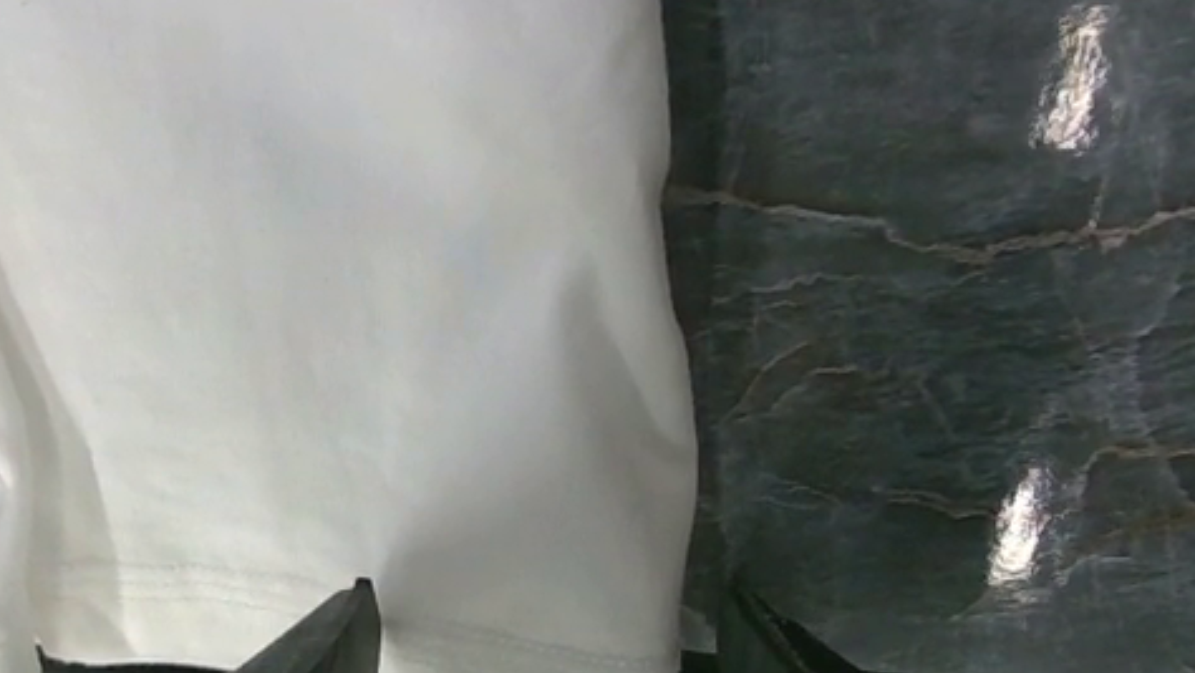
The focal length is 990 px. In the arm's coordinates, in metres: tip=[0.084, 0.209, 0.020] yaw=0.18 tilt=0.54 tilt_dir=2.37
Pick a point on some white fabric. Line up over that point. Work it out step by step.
White fabric: pixel (215, 270)
Spot straight below the gripper: (547, 611)
Gap right in the picture ≈ -0.053 m
Gap up in the picture ≈ 0.047 m
Picture right, in the arm's axes = (cos(yaw), sin(yaw)) = (cos(0.18), sin(0.18)) = (0.984, 0.179)
Picture up, in the arm's axes = (-sin(yaw), cos(yaw)) = (-0.179, 0.984)
Move = gap right × picture right + gap up × picture up = -0.053 × (0.984, 0.179) + 0.047 × (-0.179, 0.984) = (-0.061, 0.037) m
Goal = tip + move = (0.084, 0.209) + (-0.061, 0.037) = (0.023, 0.246) m
Length of the move = √((-0.061)² + 0.037²) = 0.071 m
Lined up before moving (within 0.02 m)? 0.071 ≥ 0.02, so no
